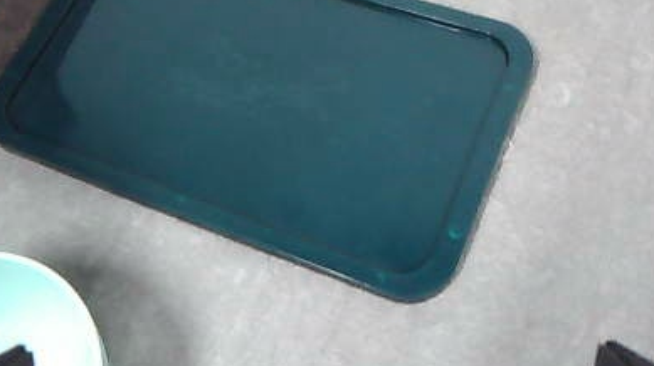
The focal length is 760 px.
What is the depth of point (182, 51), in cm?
42.9
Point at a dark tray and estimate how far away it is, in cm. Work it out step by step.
Location: (266, 104)
Endpoints: (46, 9), (494, 178)
Size in pixels = sqrt((494 - 46)**2 + (178 - 9)**2) = 479 px
Actual size ~ 27.5 cm
Depth = focal length * actual size / size in pixels = 760 * 27.5 / 479 = 43.6 cm
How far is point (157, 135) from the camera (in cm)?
40.7
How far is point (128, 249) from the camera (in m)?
0.385
